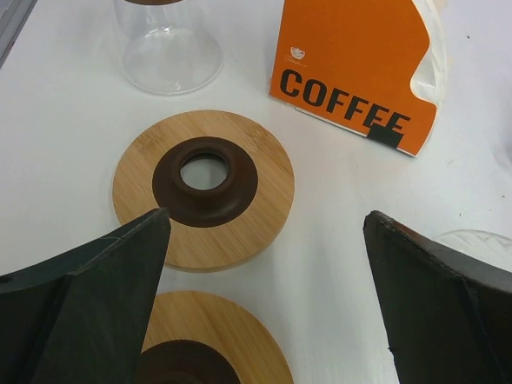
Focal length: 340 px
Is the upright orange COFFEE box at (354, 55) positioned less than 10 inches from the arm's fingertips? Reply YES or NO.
YES.

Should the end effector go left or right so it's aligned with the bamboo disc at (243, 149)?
Left.

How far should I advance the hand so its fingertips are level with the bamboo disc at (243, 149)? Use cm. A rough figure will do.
I'd say 9 centimetres.

